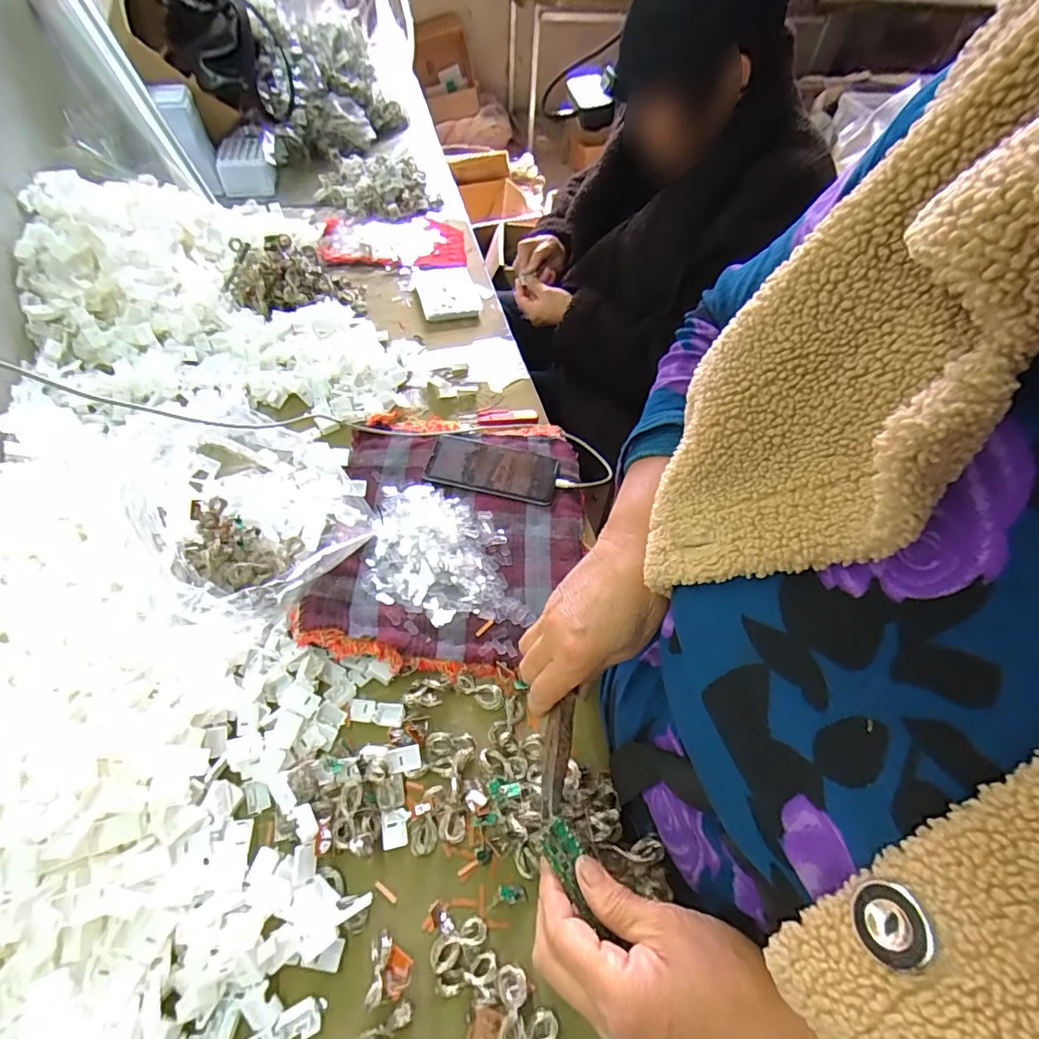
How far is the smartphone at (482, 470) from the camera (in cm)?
64.4
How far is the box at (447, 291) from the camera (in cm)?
89.8
